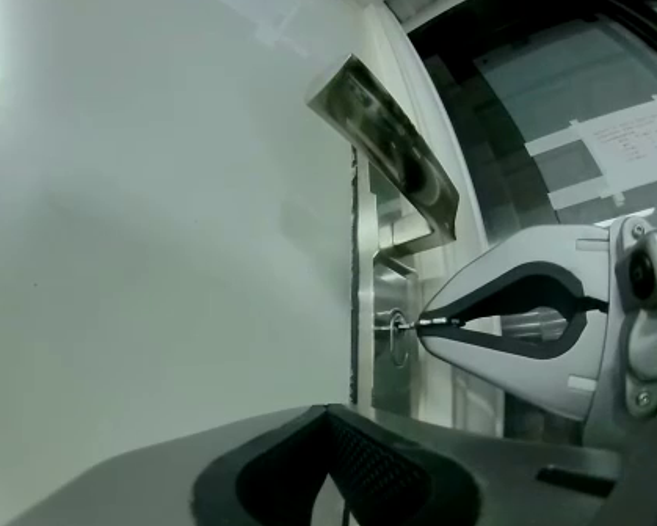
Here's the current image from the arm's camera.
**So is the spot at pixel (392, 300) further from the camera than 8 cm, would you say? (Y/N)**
Y

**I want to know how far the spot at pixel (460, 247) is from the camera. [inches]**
approximately 9.4 in

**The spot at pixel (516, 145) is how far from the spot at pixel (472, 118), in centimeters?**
approximately 14.9 cm

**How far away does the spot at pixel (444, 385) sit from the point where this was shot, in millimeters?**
approximately 171 mm

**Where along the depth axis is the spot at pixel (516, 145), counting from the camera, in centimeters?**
approximately 54.5 cm

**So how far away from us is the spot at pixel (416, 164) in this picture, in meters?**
approximately 0.109 m

